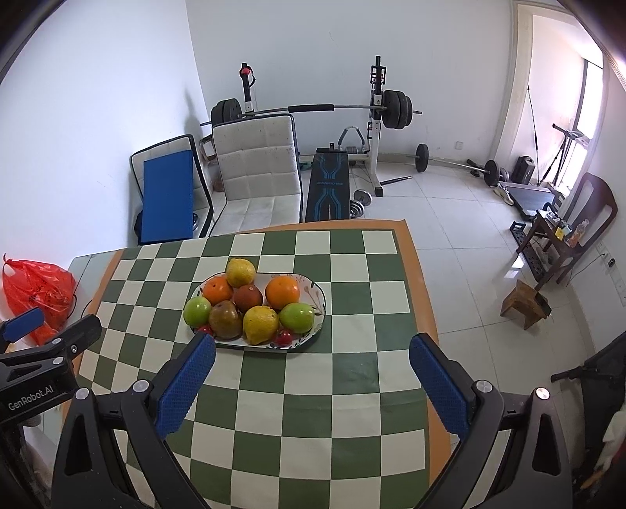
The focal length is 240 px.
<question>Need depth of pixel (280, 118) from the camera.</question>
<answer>That's 92 cm.</answer>
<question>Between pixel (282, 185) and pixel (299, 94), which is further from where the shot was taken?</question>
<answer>Pixel (299, 94) is deeper.</answer>
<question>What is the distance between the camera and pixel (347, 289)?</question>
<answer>Somewhere near 48 cm.</answer>
